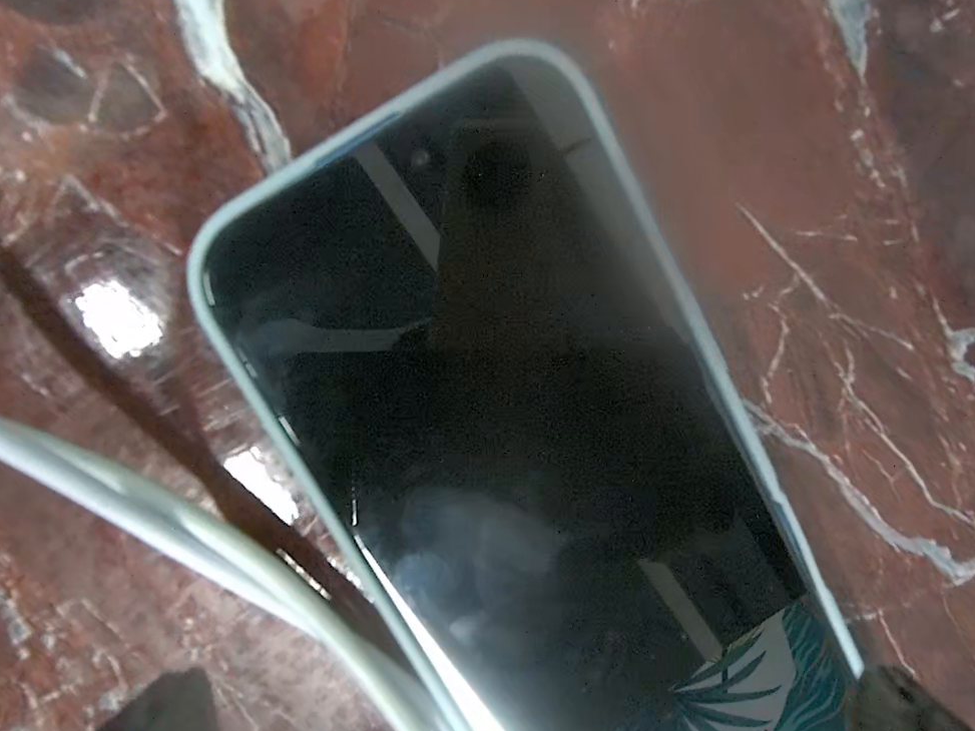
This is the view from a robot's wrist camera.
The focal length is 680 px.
Question: Does the phone @ (444, 303) appear on the left or right relative to the tool tip?
Options: right | left
Answer: left

Question: In the wrist camera, up or down from the end effector centerline, how far is the phone @ (444, 303)?
Options: up by 3cm | down by 3cm
Answer: up by 3cm

Question: Going 2cm along the direction the fingers point: short of the phone @ (444, 303) still?
Options: No | Yes
Answer: Yes

